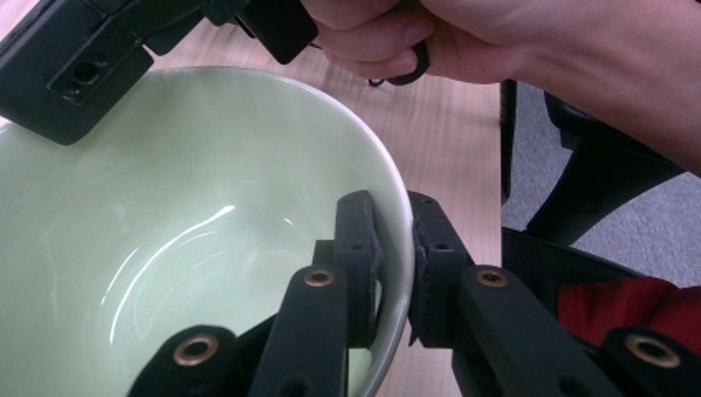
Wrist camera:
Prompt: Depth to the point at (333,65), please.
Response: It's 269mm away.

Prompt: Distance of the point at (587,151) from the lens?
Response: Around 306mm.

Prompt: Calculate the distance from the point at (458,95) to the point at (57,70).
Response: About 246mm.

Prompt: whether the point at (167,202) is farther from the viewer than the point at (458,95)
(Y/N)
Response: N

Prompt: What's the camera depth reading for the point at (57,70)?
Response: About 107mm.

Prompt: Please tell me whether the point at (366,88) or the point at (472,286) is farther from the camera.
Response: The point at (366,88) lies farther out.

